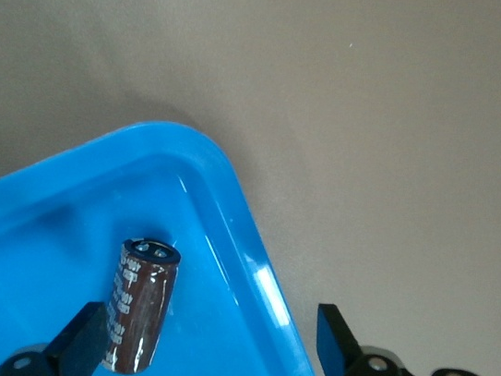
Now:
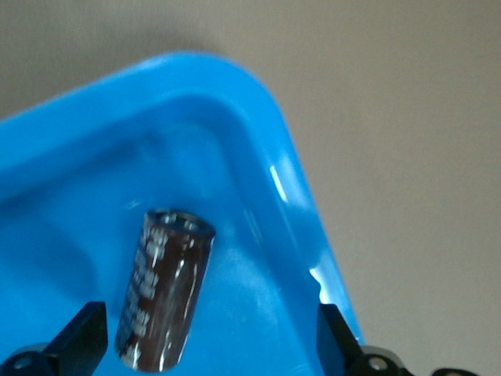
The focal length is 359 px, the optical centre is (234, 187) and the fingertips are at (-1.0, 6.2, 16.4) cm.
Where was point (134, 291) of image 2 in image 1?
[113, 307]
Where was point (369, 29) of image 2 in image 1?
[314, 89]
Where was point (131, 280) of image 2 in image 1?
[111, 297]
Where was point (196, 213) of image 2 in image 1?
[165, 241]
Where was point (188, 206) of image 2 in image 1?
[159, 235]
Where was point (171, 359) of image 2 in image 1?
[143, 362]
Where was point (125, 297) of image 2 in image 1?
[106, 311]
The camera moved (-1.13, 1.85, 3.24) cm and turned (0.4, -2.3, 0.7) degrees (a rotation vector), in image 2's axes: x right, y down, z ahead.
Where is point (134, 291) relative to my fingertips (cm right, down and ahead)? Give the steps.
Match in image 1: (113, 307)
Lens distortion: small
Without the rotation = (113, 307) rotated by (-0.4, 2.3, -0.7) degrees = (130, 310)
Parallax in y = 310 - 291 = 19 px
Pixels from centre = 310 - 187 = 123 px
Depth = (focal length · move down - pixels from centre · move ahead) / parallax = (359 · 1.85 - 123 · 3.24) / 19 = (664.15 - 398.52) / 19 = 265.63 / 19 = 14.0 cm
Right of the camera = (x - centre x) · depth / focal length = (134 - 234) · 14.0 / 359 = -3.9 cm
Down from the camera = (y - centre y) · depth / focal length = (291 - 187) · 14.0 / 359 = 4.1 cm
From the fingertips = (right, down, depth) - fingertips = (-3.9, 4.1, 14.0) - (-1.0, 6.2, 16.4) = (-2.9, -2.1, -2.4) cm
If I closed now, would that point be between the fingertips? no
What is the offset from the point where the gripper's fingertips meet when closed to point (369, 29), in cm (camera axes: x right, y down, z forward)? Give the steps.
Match in image 1: (314, 89)
Lens distortion: small
Without the rotation = (314, 89) rotated by (-0.4, 2.3, -0.7) degrees = (328, 90)
Parallax in y = 90 - 29 = 61 px
Pixels from centre = 90 - 187 = -97 px
Depth = (focal length · move down - pixels from centre · move ahead) / parallax = (359 · 1.85 - (-97) · 3.24) / 61 = (664.15 - (-314.28)) / 61 = 978.43 / 61 = 16.0 cm
Right of the camera = (x - centre x) · depth / focal length = (369 - 234) · 16.0 / 359 = 6.0 cm
Down from the camera = (y - centre y) · depth / focal length = (29 - 187) · 16.0 / 359 = -7.0 cm
From the fingertips = (right, down, depth) - fingertips = (6.0, -7.0, 16.0) - (-1.0, 6.2, 16.4) = (7.0, -13.2, -0.4) cm
If I closed now, would that point be between the fingertips? no
